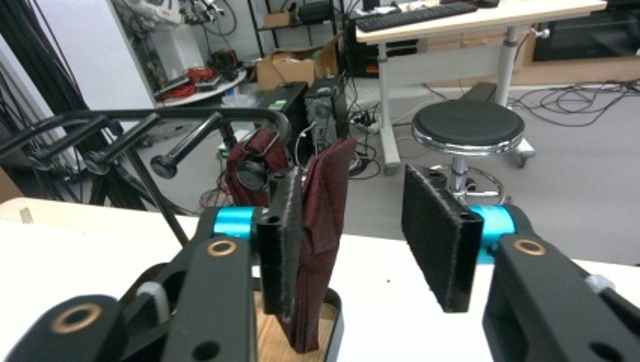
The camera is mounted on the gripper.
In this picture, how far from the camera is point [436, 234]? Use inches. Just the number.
3.2
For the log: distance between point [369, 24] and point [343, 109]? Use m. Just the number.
0.585
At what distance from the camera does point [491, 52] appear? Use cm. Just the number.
153.7
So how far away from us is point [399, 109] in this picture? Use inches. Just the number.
82.5
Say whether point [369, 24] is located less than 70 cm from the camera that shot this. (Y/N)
N
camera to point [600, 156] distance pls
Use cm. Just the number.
144.1
